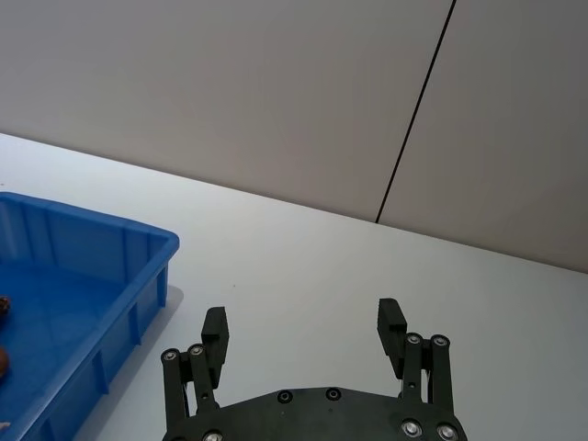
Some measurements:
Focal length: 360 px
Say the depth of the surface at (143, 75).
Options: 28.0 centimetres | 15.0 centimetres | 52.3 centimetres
52.3 centimetres

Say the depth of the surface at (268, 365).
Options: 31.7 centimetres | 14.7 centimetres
31.7 centimetres

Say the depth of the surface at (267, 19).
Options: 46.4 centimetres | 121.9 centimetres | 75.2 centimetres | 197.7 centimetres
46.4 centimetres

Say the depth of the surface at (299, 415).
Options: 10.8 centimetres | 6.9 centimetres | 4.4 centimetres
10.8 centimetres

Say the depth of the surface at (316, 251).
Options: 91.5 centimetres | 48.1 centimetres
48.1 centimetres

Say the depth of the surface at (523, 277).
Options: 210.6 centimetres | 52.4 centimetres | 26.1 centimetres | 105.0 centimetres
52.4 centimetres

